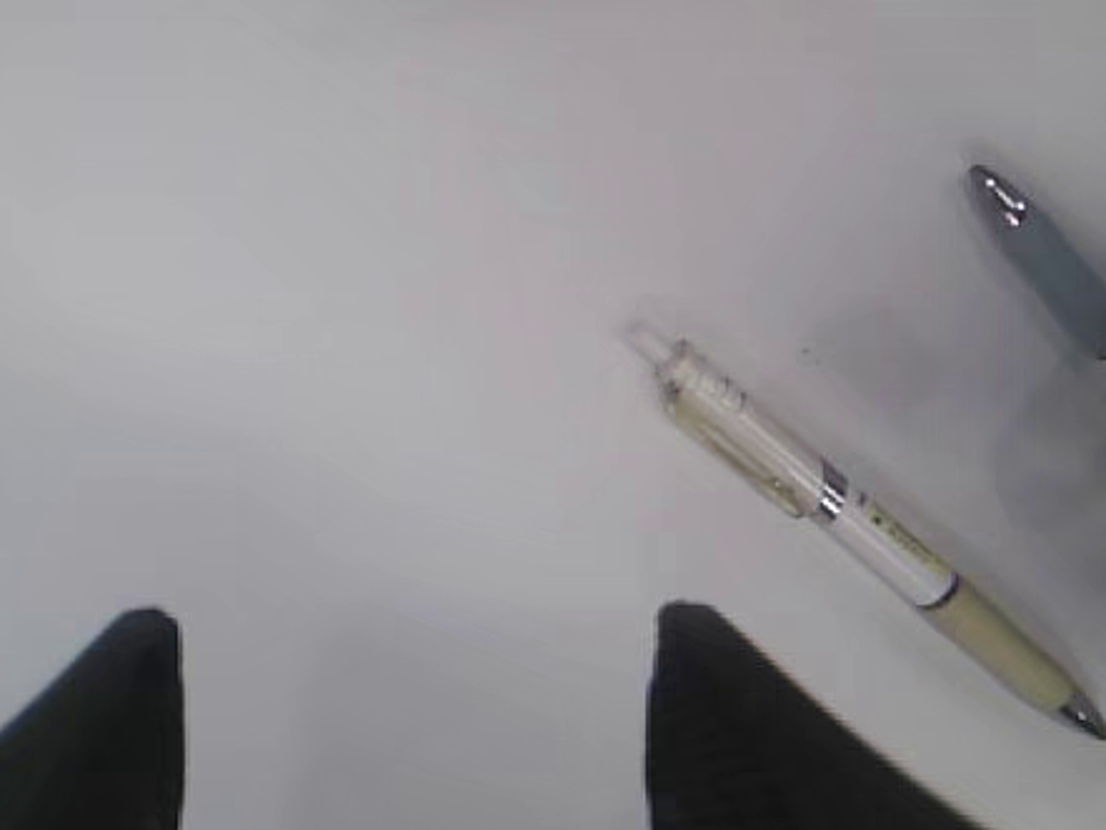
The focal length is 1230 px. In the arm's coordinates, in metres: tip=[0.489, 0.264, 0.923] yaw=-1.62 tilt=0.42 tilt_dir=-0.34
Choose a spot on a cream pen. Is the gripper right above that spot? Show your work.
Cream pen: pixel (872, 541)
Where the gripper would land: (320, 537)
Error right in the image ≈ 0.125 m
Error up in the image ≈ 0.000 m
Image right, in the arm's axes = (cos(yaw), sin(yaw)) = (cos(-1.62), sin(-1.62)) = (-0.049, -0.999)
Image up, in the arm's axes = (-sin(yaw), cos(yaw)) = (0.999, -0.049)
Move = error right × image right + error up × image up = 0.125 × (-0.049, -0.999) + 0.000 × (0.999, -0.049) = (-0.006, -0.125) m
Target = tip + move = (0.489, 0.264) + (-0.006, -0.125) = (0.483, 0.139) m
Distance to move = √((-0.006)² + (-0.125)²) = 0.125 m
Lined up (within 0.02 m)? 0.125 ≥ 0.02, so no
